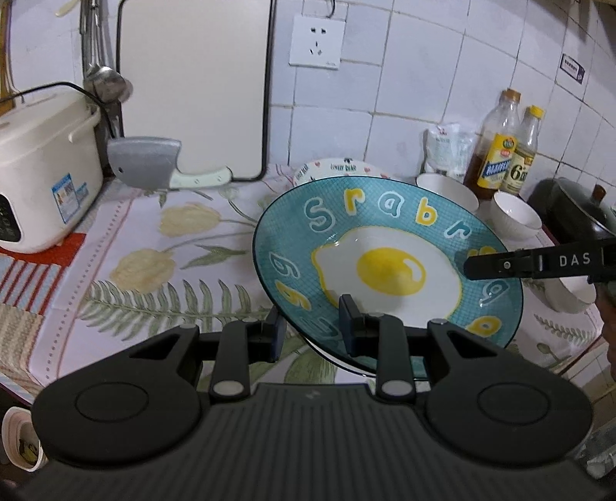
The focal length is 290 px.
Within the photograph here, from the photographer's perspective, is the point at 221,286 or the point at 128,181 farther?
the point at 128,181

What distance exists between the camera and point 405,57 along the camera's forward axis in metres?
0.418

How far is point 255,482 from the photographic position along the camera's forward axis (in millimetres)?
34

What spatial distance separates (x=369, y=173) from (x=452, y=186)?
0.159 m

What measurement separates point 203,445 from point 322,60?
1.658ft

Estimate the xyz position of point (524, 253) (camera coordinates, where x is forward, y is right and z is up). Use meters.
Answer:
(0.142, 0.134, -0.010)

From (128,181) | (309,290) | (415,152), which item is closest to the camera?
(309,290)

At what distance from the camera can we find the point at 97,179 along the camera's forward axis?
40.5cm

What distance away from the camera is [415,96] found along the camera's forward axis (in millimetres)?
471

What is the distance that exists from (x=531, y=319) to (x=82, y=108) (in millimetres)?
759

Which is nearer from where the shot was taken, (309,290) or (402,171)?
(309,290)

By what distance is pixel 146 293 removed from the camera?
0.302 metres

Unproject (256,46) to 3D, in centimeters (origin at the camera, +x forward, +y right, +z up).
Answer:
(36.9, -8.2, 29.7)

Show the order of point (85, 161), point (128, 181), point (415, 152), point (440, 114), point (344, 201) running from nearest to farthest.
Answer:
point (344, 201) < point (85, 161) < point (128, 181) < point (440, 114) < point (415, 152)

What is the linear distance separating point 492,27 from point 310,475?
658mm

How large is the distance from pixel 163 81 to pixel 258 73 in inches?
6.38

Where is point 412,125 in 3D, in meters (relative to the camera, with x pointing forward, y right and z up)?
(0.510, 0.203, 0.222)

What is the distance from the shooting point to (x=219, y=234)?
390mm

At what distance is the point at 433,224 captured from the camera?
240 millimetres

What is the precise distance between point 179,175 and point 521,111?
733mm

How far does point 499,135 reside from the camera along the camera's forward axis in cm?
46.3

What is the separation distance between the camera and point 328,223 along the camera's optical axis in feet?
0.731

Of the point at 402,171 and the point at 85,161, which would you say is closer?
the point at 85,161
